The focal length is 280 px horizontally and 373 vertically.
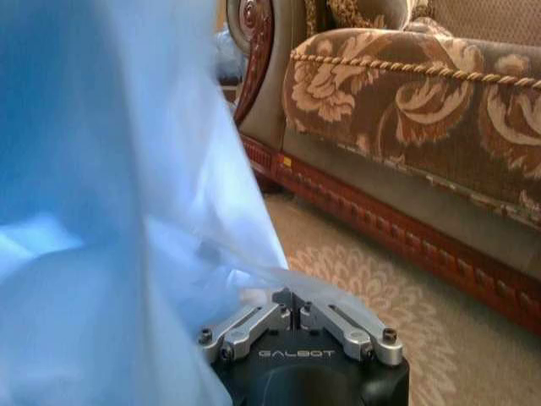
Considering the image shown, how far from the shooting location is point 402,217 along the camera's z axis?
27.89 inches

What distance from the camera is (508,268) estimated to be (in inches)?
23.17

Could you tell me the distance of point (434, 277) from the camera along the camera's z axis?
0.80 meters

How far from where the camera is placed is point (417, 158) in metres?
0.58

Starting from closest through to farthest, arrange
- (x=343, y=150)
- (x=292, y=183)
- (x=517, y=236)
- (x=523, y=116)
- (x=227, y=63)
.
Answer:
(x=523, y=116), (x=517, y=236), (x=343, y=150), (x=292, y=183), (x=227, y=63)

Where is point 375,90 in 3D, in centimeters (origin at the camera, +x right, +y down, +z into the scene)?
(23.1, -19.9, 61.9)

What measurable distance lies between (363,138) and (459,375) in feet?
1.44

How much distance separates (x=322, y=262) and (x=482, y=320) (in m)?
0.42

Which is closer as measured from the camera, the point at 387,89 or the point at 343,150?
the point at 387,89

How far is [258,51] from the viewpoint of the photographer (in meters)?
0.87

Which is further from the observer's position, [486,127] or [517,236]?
[517,236]

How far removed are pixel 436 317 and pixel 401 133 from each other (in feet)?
1.22

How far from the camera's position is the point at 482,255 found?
61.3 centimetres

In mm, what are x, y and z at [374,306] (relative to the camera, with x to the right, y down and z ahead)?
(260, 190, 701)

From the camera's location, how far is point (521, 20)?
106.2cm

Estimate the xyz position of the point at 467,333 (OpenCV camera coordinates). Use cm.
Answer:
(47.5, 23.0, 66.5)

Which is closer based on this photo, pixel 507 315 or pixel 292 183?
pixel 507 315

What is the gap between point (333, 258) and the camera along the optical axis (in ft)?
2.71

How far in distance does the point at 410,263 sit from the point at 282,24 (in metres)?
0.67

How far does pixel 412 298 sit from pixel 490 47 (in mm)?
466

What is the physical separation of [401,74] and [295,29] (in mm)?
358

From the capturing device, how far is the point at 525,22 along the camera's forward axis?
1055mm

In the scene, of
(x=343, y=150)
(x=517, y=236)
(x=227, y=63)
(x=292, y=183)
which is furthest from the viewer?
(x=227, y=63)
